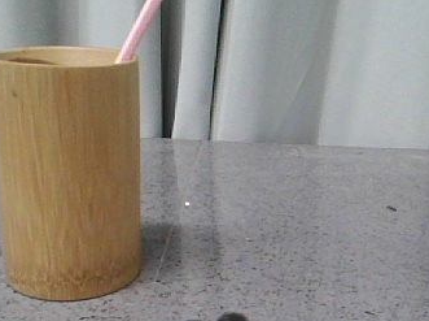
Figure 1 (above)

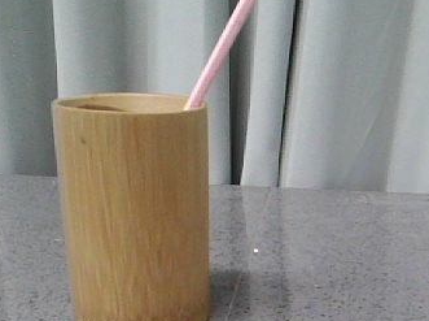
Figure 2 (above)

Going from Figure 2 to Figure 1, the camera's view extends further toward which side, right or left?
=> Right
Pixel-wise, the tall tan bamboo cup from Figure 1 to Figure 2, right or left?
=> Right
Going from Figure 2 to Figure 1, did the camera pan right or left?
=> Right
